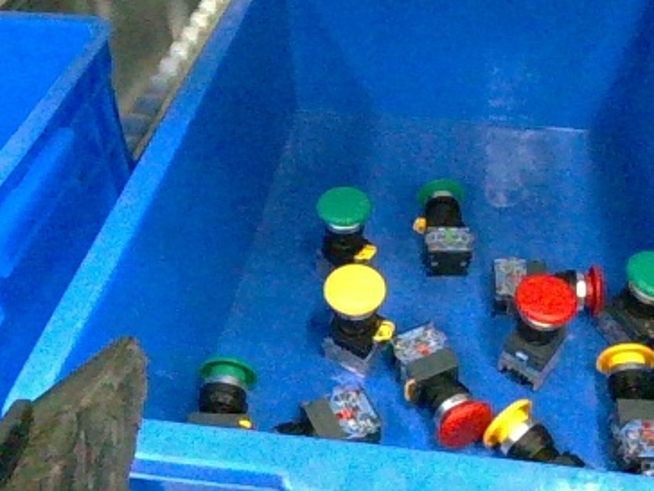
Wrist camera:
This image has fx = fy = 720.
Distance of the red button at (547, 299) from the lens? Roughly is fine. Answer in a sentence. The red button at (547, 299) appears at a camera distance of 17 inches.
Estimate the distance between the camera and the yellow button at (354, 288). Roughly is fine. Answer in a sentence. The camera is separated from the yellow button at (354, 288) by 18 inches.
Please tell me the depth of the point at (293, 85) as seen from the camera. Roughly is fine. Answer in a sentence. By my estimate, the point at (293, 85) is 27 inches from the camera.
If I'm looking through this camera, how far away is the point at (342, 238)? Roughly is fine. Answer in a sentence. From where the picture was taken, the point at (342, 238) is about 20 inches away.
How far off is the point at (494, 169) from whoever took this picture? Roughly is fine. Answer in a sentence. Seen from the camera, the point at (494, 169) lies at a depth of 25 inches.
What depth would a depth sensor at the camera report for the point at (327, 270)? Roughly is fine. Tell me briefly. The camera depth at the point at (327, 270) is 22 inches.
Is the point at (114, 364) less than 8.2 inches out from the lens? Answer yes or no. Yes.
